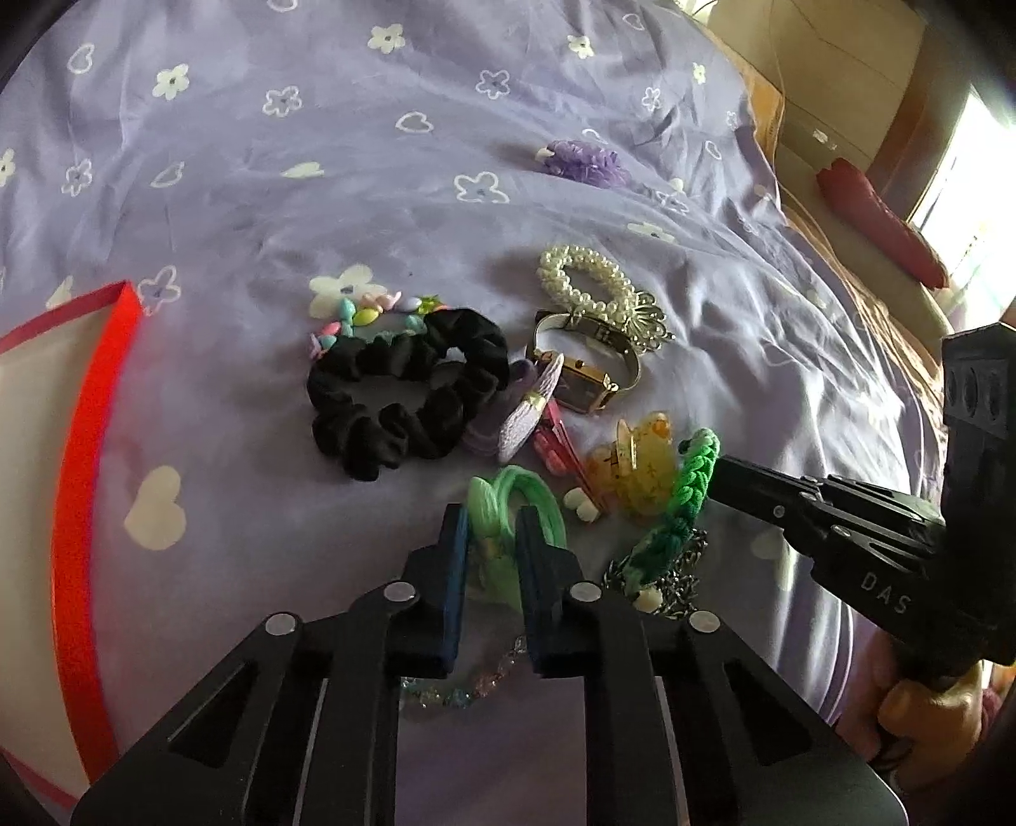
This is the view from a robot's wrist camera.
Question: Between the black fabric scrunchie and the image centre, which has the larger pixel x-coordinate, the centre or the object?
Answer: The centre

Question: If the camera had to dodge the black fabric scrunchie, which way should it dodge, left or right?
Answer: Right

